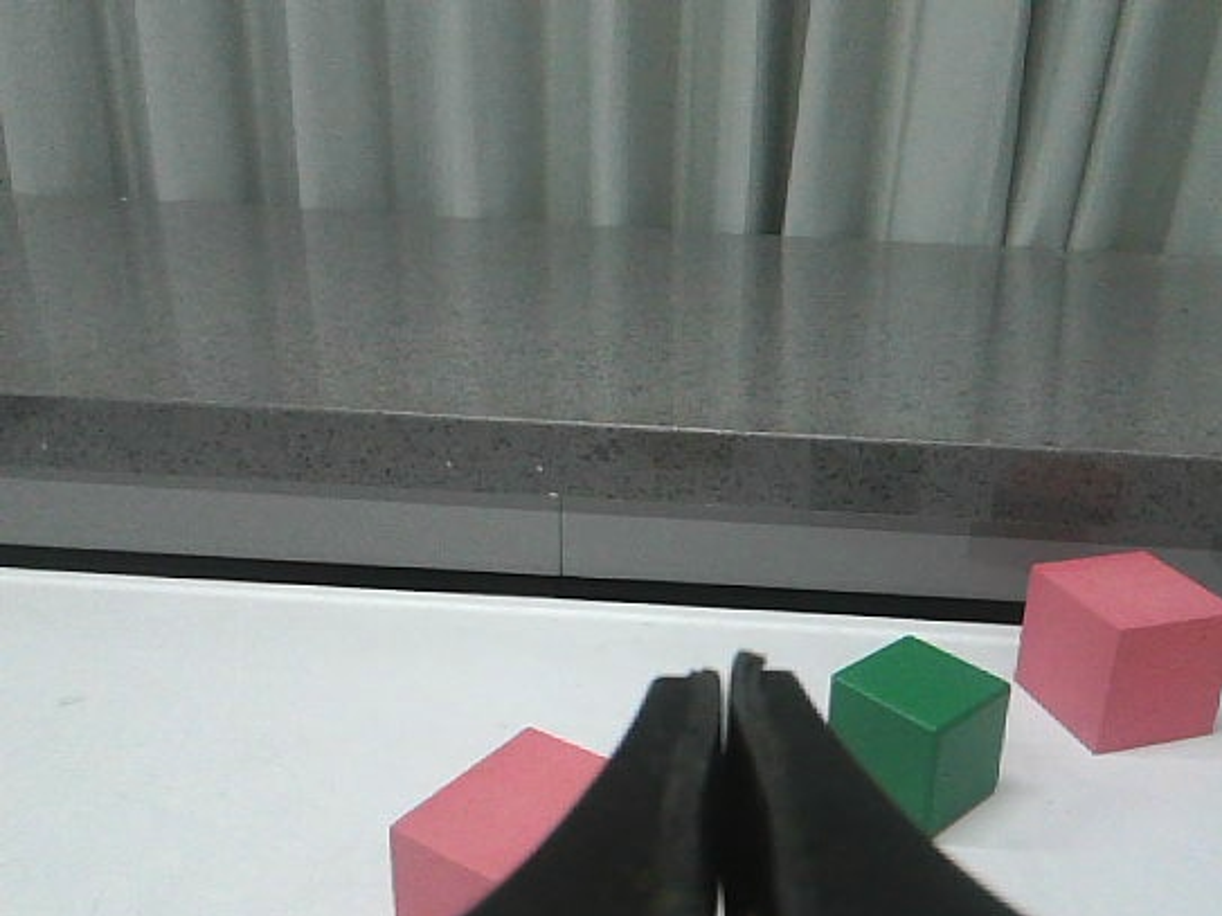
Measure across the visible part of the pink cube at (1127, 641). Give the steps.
True span ≈ 9.2 cm
Endpoints: (1112, 751), (1140, 552)
Span in the image = √((1140 − 1112)² + (751 − 552)²) = 201 px
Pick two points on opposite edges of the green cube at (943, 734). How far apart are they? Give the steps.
True span ≈ 6.8 cm
Endpoints: (872, 654), (991, 788)
Span in the image = √((991 − 872)² + (788 − 654)²) = 179 px
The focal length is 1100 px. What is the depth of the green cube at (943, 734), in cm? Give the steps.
Depth = focal length × true span ÷ span in the image = 1100 × 6.8 ÷ 179 = 41.8 cm
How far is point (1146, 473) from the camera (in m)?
0.52
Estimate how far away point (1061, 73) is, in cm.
106.5
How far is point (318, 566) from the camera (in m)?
0.58
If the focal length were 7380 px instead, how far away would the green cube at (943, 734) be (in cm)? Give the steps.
Depth = focal length × true span ÷ span in the image = 7380 × 6.8 ÷ 179 = 280.4 cm
